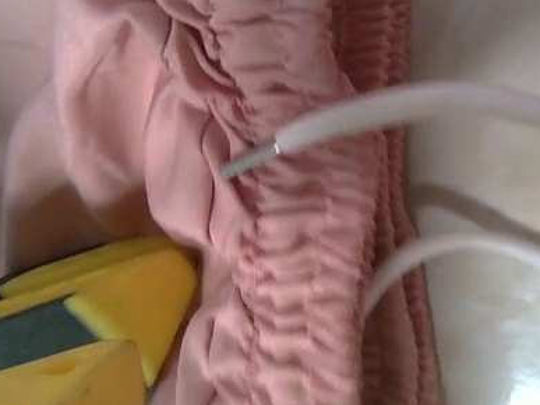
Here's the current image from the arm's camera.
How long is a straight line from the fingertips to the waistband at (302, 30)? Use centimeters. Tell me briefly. The waistband at (302, 30) sits 6.3 centimetres from the gripper's fingertips.
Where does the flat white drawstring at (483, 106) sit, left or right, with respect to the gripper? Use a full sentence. Relative to the gripper, the flat white drawstring at (483, 106) is on the right.
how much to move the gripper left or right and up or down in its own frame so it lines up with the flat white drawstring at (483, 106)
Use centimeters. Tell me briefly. Move the gripper 3.2 centimetres right and 2.8 centimetres up.
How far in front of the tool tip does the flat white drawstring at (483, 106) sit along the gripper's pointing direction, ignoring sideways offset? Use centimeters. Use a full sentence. Projected onto the approach axis, the distance from the fingertips to the flat white drawstring at (483, 106) comes to 5.0 centimetres.
